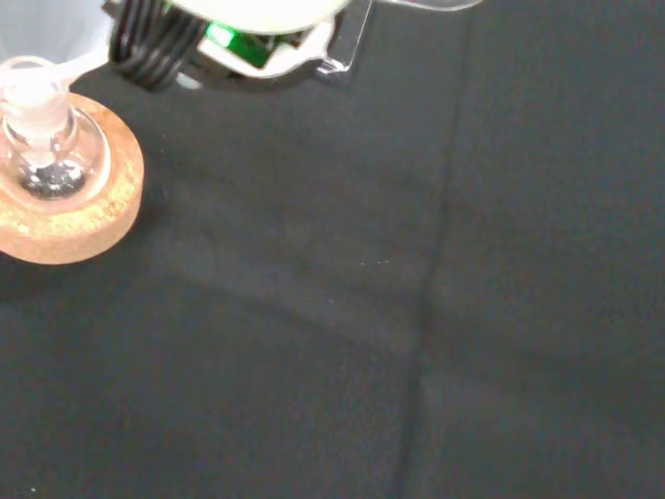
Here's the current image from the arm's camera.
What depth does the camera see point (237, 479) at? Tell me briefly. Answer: Around 11.4 inches.
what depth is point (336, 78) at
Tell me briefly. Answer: Depth: 16.0 inches.
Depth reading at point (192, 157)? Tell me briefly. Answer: About 13.7 inches.
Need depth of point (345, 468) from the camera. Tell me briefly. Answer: 12.1 inches, roughly.
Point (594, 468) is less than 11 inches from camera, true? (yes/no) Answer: No
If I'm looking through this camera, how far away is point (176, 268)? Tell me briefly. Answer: Close to 12.5 inches.
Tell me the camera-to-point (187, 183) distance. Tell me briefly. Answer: About 13.4 inches from the camera.
